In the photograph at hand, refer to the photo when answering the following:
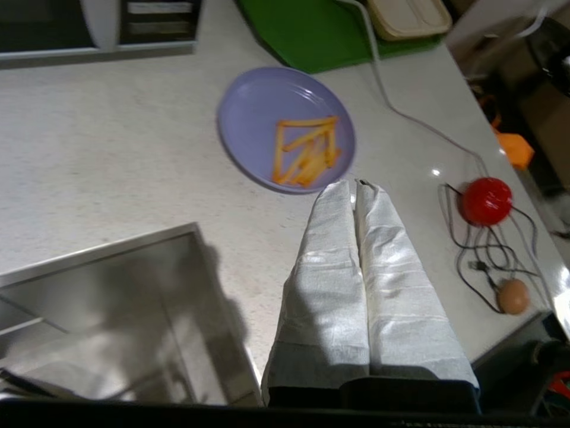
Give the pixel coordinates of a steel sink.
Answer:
(94, 309)

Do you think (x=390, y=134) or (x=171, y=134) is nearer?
(x=171, y=134)

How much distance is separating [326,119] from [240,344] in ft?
1.087

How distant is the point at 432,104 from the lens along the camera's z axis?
26.58 inches

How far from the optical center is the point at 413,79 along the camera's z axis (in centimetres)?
67.9

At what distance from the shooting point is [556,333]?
627 mm

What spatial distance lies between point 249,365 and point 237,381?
2.2 centimetres

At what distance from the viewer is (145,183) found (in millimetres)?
462

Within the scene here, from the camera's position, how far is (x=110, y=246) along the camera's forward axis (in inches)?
16.81

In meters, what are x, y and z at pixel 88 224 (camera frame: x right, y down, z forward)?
(-0.210, 0.012, 0.426)

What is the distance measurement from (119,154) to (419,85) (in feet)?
1.688

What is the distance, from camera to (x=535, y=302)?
2.047ft

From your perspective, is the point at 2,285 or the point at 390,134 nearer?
the point at 2,285

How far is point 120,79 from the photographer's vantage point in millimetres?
498

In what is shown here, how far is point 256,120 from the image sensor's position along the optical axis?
0.532 metres

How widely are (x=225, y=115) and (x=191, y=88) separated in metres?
0.064

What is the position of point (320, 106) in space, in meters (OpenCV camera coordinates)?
(0.055, -0.162, 0.571)

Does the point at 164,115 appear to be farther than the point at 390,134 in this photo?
No
